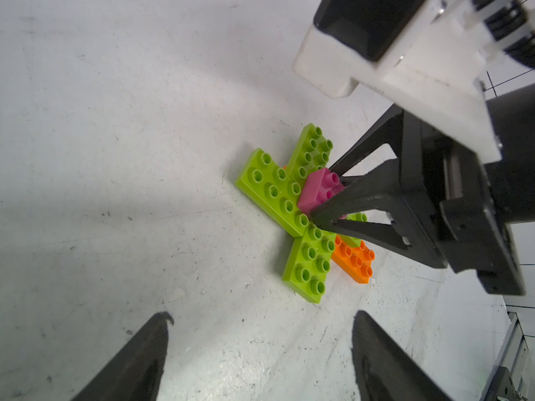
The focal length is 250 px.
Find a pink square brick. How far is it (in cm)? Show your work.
Pixel: (317, 188)
Endpoints: (297, 204), (336, 174)
Span in pixels = sqrt((336 - 297)**2 + (204 - 174)**2) = 49 px
Physical span ~ 3.8 cm
Depth = focal length * physical span / span in pixels = 250 * 3.8 / 49 = 19.4 cm
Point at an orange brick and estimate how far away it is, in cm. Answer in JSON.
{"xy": [355, 261], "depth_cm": 21.4}
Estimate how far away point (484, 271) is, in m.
0.114
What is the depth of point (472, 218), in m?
0.092
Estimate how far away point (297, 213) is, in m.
0.186
